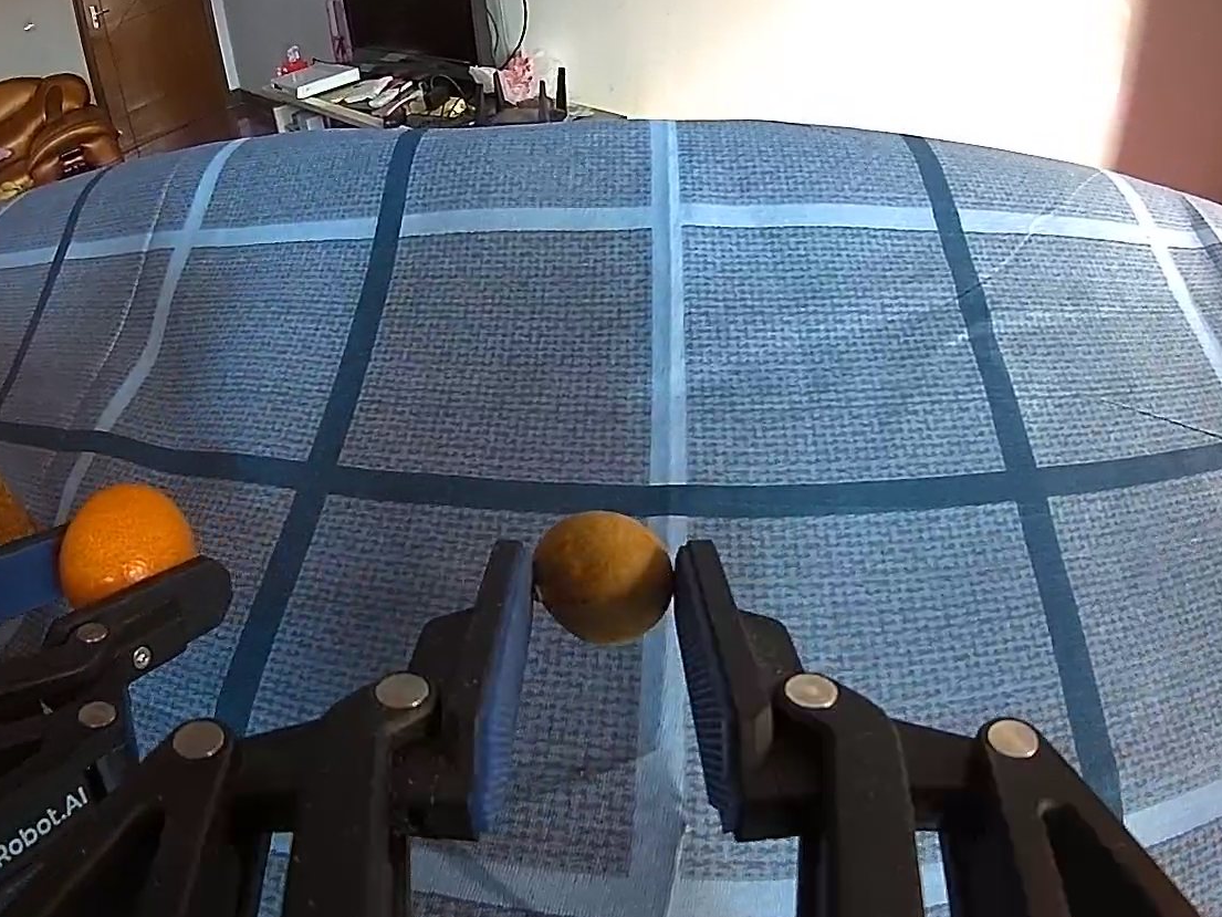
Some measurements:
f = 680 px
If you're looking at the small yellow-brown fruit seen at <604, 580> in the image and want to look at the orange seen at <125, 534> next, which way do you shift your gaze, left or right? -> left
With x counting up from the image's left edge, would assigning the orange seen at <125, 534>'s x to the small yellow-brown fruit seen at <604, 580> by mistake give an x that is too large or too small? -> too small
